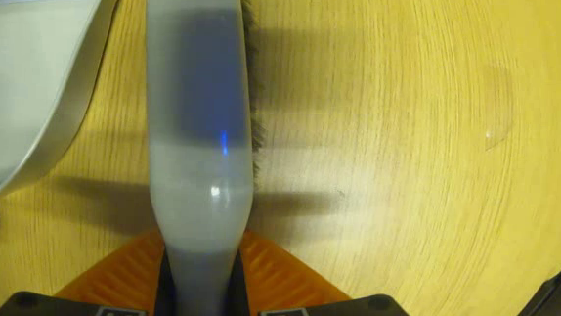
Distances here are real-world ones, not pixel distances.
The distance separating the spot at pixel x=119, y=267 and the spot at pixel x=363, y=283 is roughly 12.2 cm.
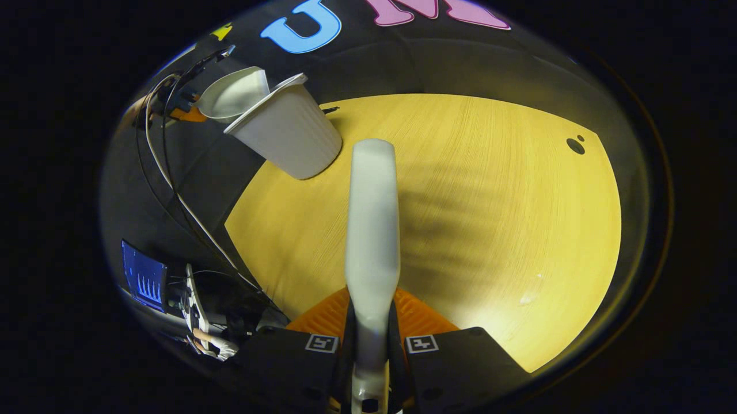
The distance separating the spot at pixel x=353, y=280 and the wooden desktop seen at x=489, y=230 is roughly 19.9 cm.
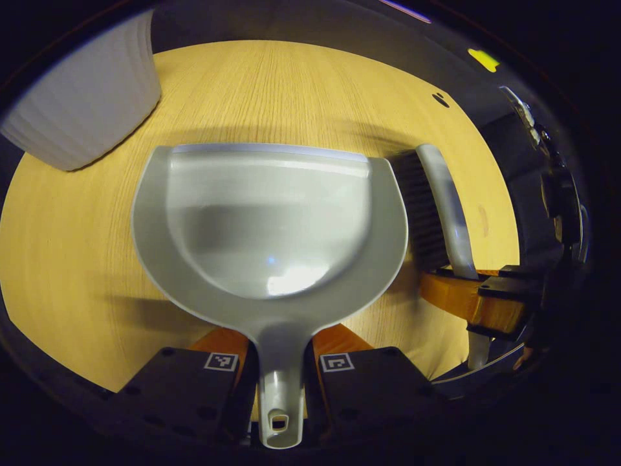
The distance separating the spot at pixel x=234, y=369 and the spot at pixel x=322, y=377 is roughly 3.5 cm.
